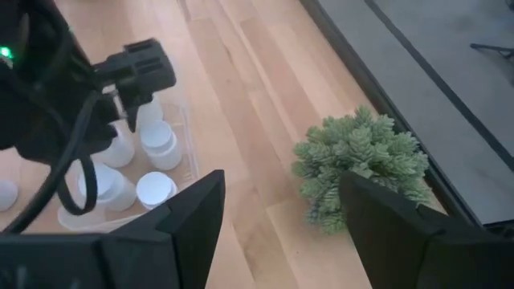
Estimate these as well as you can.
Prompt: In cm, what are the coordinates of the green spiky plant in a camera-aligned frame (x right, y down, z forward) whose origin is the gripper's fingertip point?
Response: 8.4, -1.7, 13.7

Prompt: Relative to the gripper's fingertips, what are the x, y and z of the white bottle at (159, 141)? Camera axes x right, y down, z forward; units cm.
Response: -12.6, -2.1, 19.6

